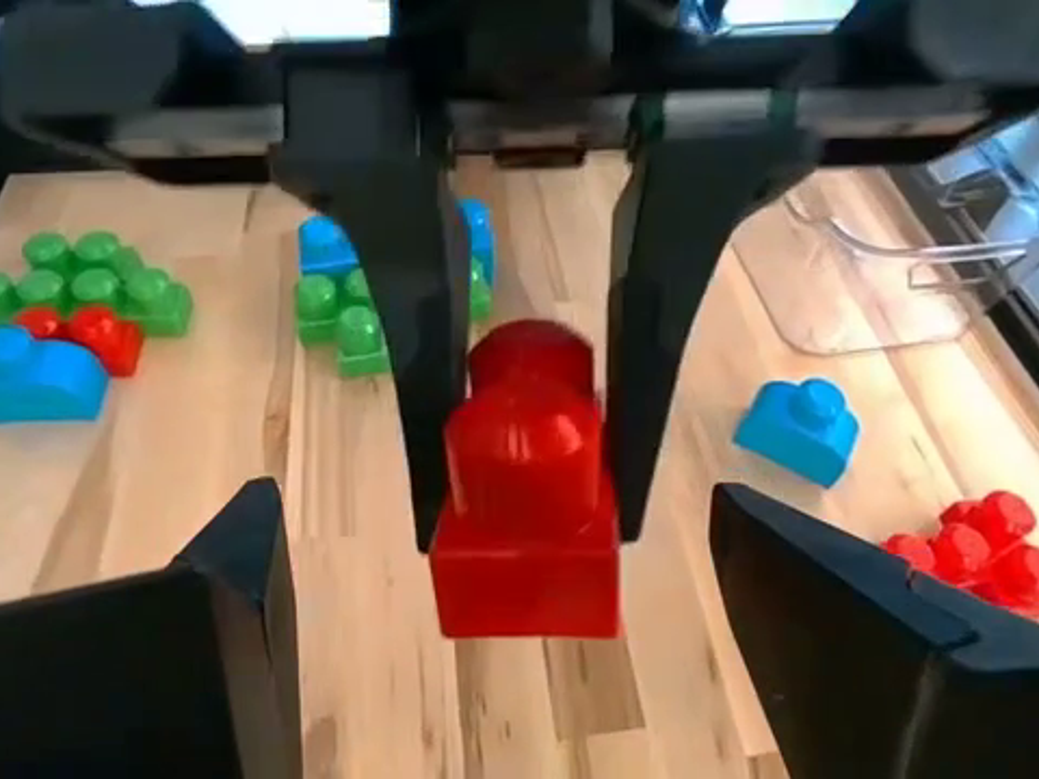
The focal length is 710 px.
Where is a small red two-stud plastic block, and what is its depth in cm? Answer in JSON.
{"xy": [522, 548], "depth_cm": 11.3}
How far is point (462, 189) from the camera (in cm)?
56.5
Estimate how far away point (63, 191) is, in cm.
53.7
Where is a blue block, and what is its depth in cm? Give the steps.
Pixel: (797, 429)
Endpoints: (755, 399), (852, 447)
Span in pixels = sqrt((852 - 755)^2 + (447 - 399)^2) = 108 px
True span: about 5.9 cm
Distance = focal length * true span / span in pixels = 710 * 5.9 / 108 = 38.8 cm
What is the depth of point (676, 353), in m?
0.127
